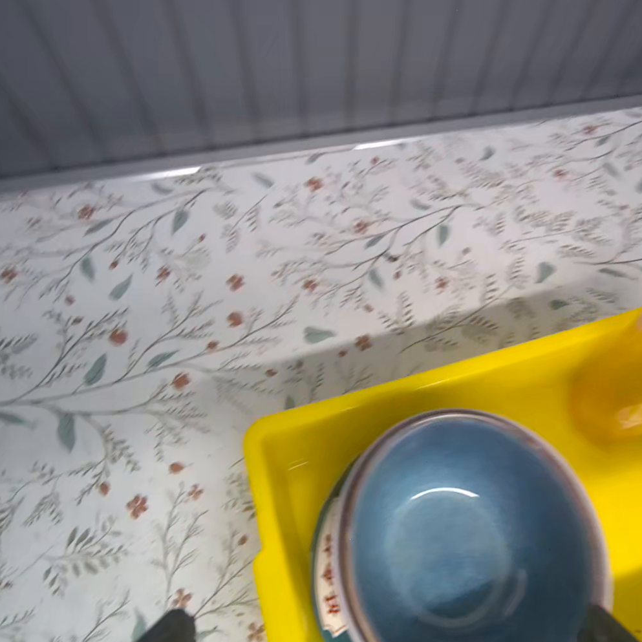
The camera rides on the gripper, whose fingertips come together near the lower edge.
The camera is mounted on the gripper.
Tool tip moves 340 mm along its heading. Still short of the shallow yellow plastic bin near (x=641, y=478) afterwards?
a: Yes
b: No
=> b: No
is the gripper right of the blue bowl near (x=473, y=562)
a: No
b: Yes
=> a: No
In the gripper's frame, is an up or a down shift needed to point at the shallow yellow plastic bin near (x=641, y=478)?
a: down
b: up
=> a: down
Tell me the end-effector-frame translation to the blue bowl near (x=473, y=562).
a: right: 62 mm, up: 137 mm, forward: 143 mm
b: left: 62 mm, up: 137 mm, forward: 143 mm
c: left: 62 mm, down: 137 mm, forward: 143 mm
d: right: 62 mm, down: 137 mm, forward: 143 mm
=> d: right: 62 mm, down: 137 mm, forward: 143 mm
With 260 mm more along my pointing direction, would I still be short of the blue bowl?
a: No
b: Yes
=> a: No
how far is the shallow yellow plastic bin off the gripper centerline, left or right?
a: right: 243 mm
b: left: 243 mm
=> a: right: 243 mm
